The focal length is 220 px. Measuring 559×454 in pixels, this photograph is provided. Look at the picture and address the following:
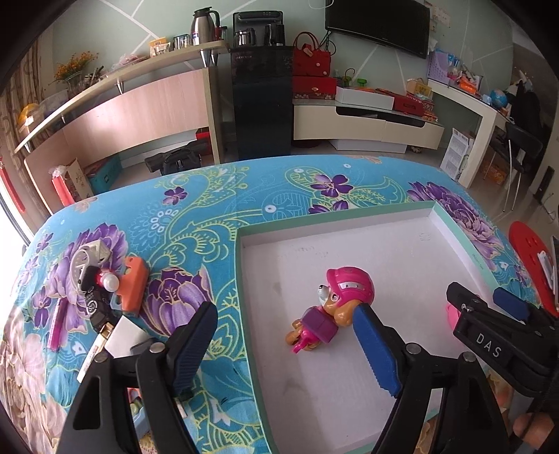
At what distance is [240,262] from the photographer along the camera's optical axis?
21.0 centimetres

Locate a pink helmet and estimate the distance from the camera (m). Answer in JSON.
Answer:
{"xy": [353, 279], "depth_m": 0.136}

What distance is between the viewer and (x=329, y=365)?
157 millimetres

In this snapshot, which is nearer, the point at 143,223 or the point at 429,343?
the point at 429,343

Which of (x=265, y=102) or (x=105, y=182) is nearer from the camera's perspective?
(x=265, y=102)

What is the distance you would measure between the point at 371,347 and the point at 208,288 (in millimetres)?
171

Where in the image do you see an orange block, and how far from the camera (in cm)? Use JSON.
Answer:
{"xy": [134, 288], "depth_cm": 18.6}

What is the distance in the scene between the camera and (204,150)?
115.9 cm

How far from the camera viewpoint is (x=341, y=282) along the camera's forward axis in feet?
0.448

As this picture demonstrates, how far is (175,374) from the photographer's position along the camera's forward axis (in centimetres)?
6.1

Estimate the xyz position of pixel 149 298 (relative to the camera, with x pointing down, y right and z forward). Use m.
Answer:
(0.057, -0.148, 0.199)

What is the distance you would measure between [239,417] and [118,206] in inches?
14.64

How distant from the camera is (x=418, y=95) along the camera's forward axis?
119.6 cm

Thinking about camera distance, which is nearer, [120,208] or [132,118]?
[120,208]

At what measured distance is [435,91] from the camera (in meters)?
1.129

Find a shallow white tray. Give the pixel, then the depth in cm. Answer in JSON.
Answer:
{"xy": [384, 251], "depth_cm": 23.5}

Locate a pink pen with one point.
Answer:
[56, 325]

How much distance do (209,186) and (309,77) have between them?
1223 mm

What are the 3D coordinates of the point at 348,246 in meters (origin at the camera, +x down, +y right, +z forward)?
(0.001, 0.075, 0.240)

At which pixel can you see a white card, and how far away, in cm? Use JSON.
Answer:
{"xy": [122, 337], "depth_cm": 14.4}

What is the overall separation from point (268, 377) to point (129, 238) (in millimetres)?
259

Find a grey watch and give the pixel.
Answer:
(87, 262)

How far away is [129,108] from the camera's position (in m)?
0.858
